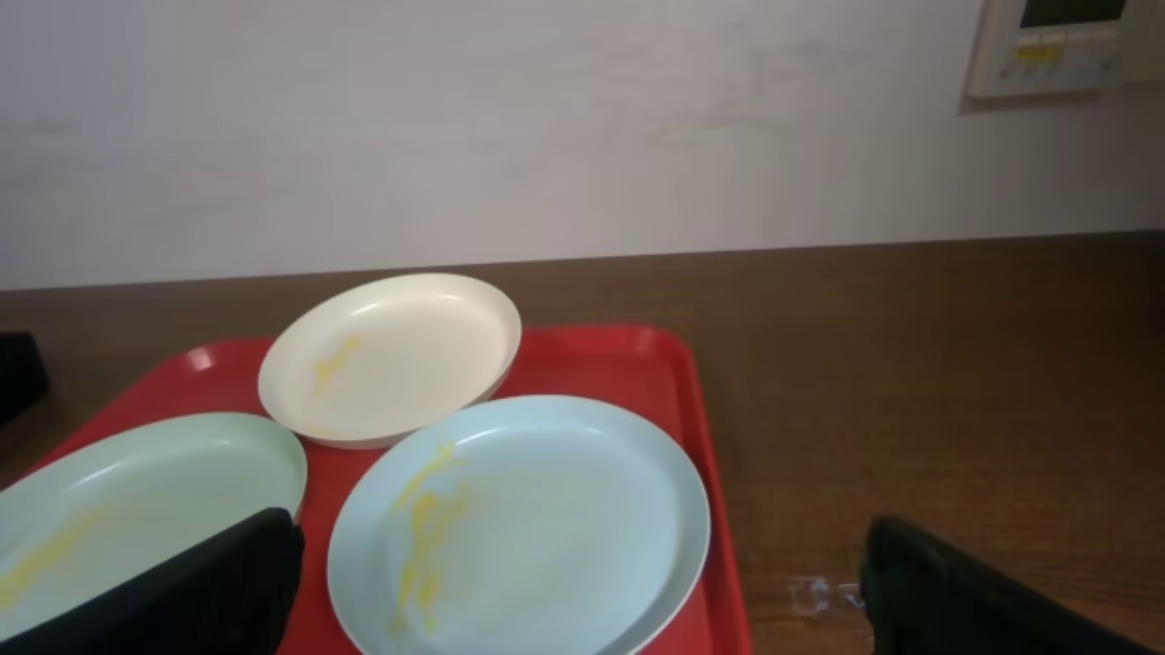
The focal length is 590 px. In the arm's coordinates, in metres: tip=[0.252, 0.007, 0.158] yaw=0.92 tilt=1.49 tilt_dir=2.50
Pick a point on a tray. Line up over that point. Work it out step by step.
Tray: at (625, 364)
Going straight down, the gripper lands: below the image
Error right in the image ≈ 0.020 m
Error up in the image ≈ 0.303 m
Image right, in the arm's axes = (cos(yaw), sin(yaw)) = (cos(0.92), sin(0.92)) = (0.606, 0.796)
Image up, in the arm's axes = (-sin(yaw), cos(yaw)) = (-0.796, 0.606)
Move = error right * image right + error up * image up = 0.020 * (0.606, 0.796) + 0.303 * (-0.796, 0.606) = (-0.229, 0.200) m
New position = tip + move = (0.252, 0.007) + (-0.229, 0.200) = (0.023, 0.207) m
Length of the move = sqrt((-0.229)^2 + 0.200^2) = 0.304 m
Lined up before moving (within 0.02 m)? 0.304 >= 0.02, so no
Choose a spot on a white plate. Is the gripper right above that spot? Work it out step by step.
White plate: at (532, 506)
Going straight down, the gripper lands: below the image
Error right in the image ≈ -0.038 m
Error up in the image ≈ 0.166 m
Image right, in the arm's axes = (cos(yaw), sin(yaw)) = (cos(0.92), sin(0.92)) = (0.606, 0.796)
Image up, in the arm's axes = (-sin(yaw), cos(yaw)) = (-0.796, 0.606)
Move = error right * image right + error up * image up = -0.038 * (0.606, 0.796) + 0.166 * (-0.796, 0.606) = (-0.155, 0.070) m
New position = tip + move = (0.252, 0.007) + (-0.155, 0.070) = (0.097, 0.077) m
Length of the move = sqrt((-0.155)^2 + 0.070^2) = 0.170 m
Lined up (within 0.02 m)? 0.170 >= 0.02, so no
